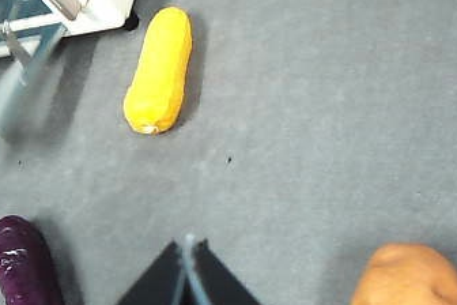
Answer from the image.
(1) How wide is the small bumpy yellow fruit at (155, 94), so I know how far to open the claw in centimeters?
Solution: approximately 4.1 cm
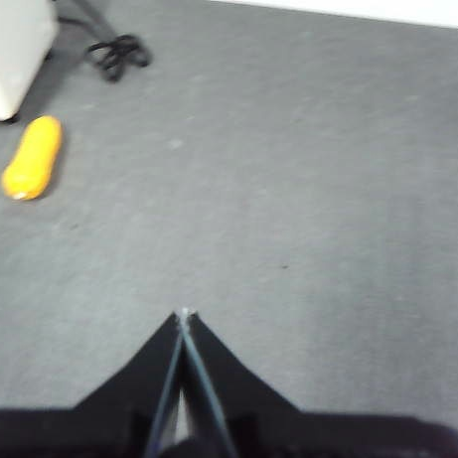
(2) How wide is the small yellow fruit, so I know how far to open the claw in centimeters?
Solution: approximately 4.5 cm
